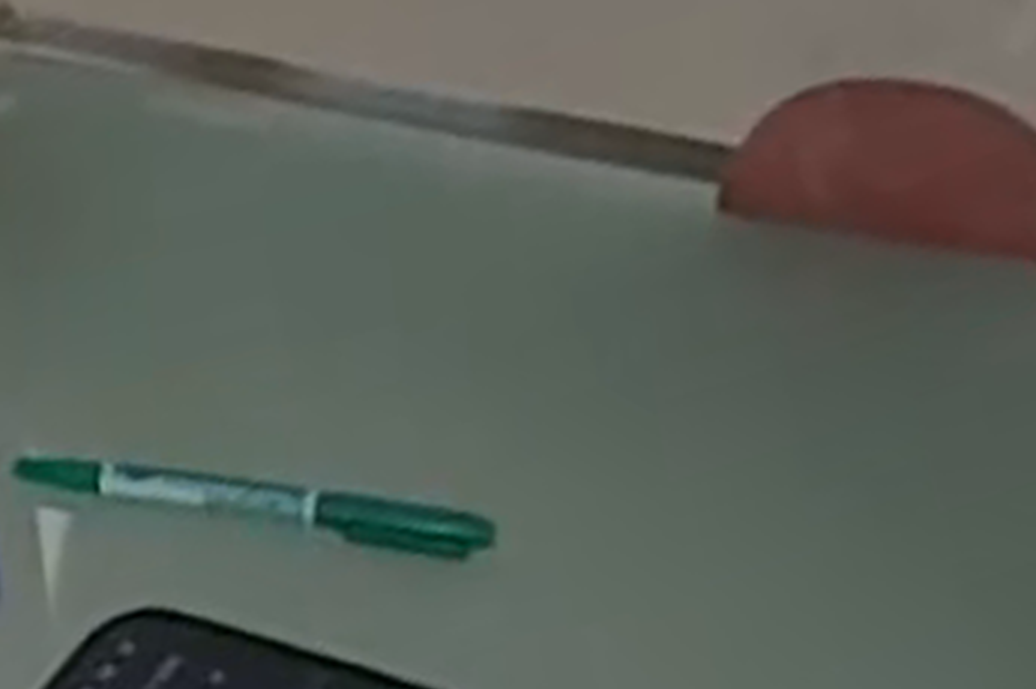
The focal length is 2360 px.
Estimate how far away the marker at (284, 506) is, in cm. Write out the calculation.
Edge pixels: (14, 464), (496, 542)
Physical size across the line of sight: about 14.0 cm
Size in the image = sqrt((496 - 14)^2 + (542 - 464)^2) = 488 px
Distance from the camera = focal length * physical size / size in the image = 2360 * 14.0 / 488 = 67.7 cm
